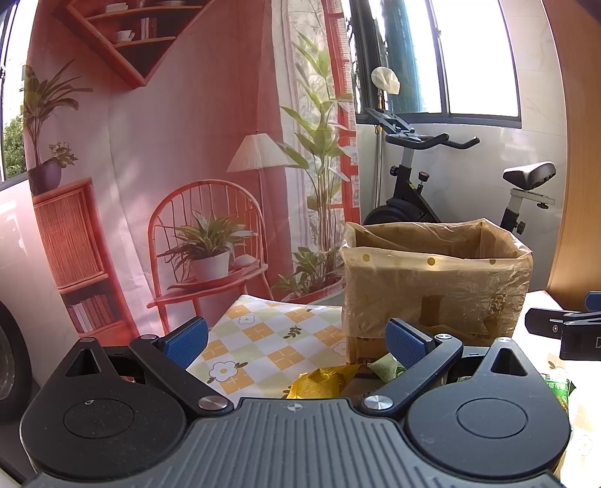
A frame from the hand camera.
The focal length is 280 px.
The direct distance between the yellow packet seen at (322, 381) and point (391, 246) works out to 29.6 centimetres.
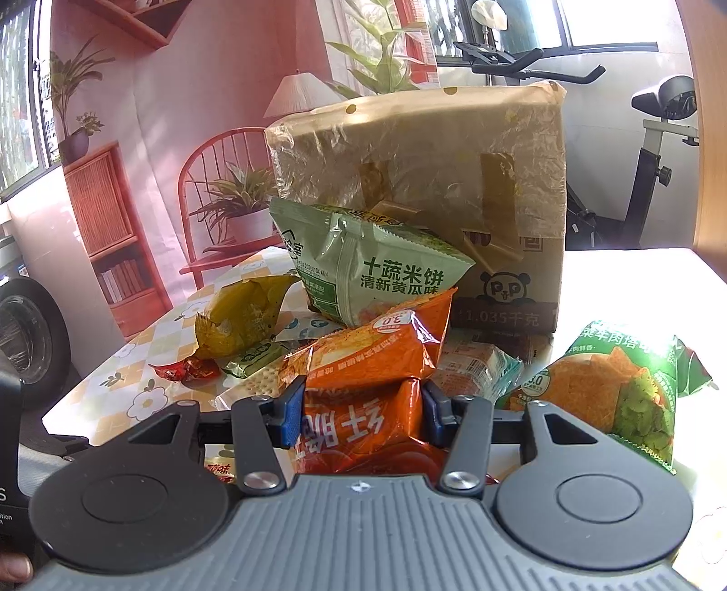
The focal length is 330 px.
The direct distance between the orange chip bag seen at (363, 423) and the taped cardboard box seen at (432, 172) works out to 22.6 centimetres.
